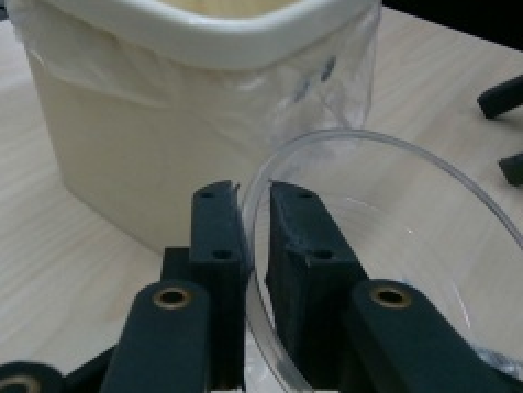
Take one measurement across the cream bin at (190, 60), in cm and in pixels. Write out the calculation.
Physical size ~ 18.0 cm
Edge pixels: (38, 90), (370, 90)
Size in pixels = 370 - 38 = 332 px
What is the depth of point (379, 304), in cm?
6.9
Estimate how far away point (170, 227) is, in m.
0.256
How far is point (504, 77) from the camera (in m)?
0.468
